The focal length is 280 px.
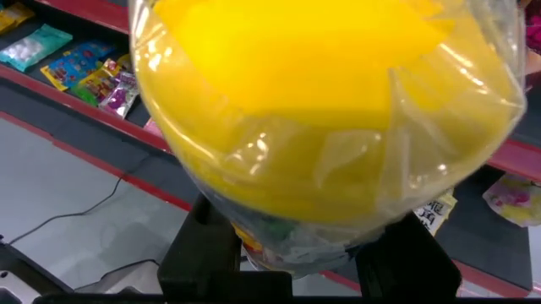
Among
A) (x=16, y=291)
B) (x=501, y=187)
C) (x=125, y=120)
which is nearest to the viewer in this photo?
(x=16, y=291)

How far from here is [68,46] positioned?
3.313 feet

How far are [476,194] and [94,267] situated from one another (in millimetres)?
1355

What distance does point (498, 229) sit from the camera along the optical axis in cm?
72.7

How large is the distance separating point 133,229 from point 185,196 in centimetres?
26.2

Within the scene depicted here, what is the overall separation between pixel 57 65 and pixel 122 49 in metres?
0.210

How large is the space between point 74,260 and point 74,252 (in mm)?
30

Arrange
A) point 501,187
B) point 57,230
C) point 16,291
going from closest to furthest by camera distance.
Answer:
1. point 16,291
2. point 501,187
3. point 57,230

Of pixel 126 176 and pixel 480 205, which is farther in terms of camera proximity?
pixel 126 176

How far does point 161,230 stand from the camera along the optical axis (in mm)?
1159

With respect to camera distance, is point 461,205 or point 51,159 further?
point 51,159

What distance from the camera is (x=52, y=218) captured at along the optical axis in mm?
1170

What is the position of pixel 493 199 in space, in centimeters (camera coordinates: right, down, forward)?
(59.8, 12.4, 74.4)

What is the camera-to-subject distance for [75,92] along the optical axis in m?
0.879

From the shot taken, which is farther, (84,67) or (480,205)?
(84,67)

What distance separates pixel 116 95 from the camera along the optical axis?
0.872m

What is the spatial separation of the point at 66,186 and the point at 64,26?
26.29 inches

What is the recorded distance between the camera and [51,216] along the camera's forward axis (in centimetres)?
117.8

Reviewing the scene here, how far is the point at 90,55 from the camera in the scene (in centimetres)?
96.4

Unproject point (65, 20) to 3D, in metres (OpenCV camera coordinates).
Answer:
(-0.798, -0.519, 1.076)

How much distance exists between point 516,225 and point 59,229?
158.9 centimetres

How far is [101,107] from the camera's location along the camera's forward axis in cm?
86.7

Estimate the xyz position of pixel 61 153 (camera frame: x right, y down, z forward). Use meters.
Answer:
(-0.977, -0.001, 1.292)
